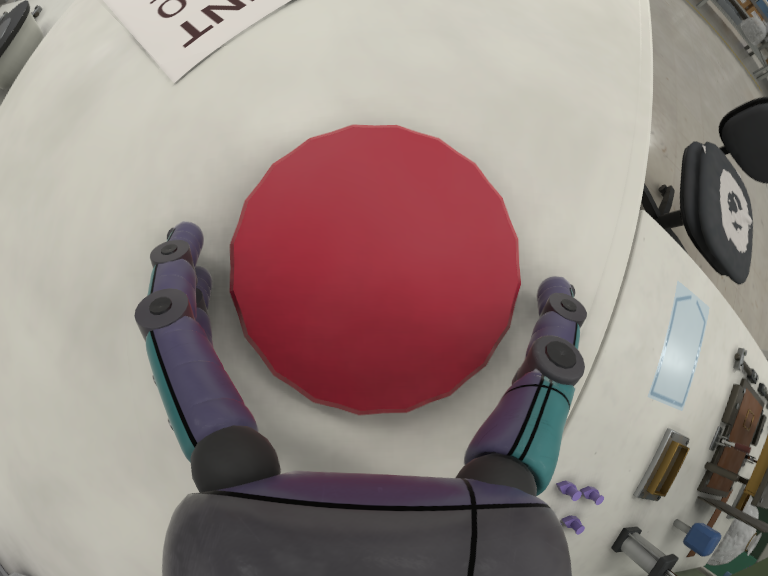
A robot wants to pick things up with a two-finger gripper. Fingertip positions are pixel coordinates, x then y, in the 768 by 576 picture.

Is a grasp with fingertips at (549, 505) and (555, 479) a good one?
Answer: No

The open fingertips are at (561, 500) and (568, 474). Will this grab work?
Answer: Yes

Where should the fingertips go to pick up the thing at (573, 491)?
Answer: [[564, 499], [569, 475]]

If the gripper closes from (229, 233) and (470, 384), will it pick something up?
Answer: Yes

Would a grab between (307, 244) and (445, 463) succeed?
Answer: No

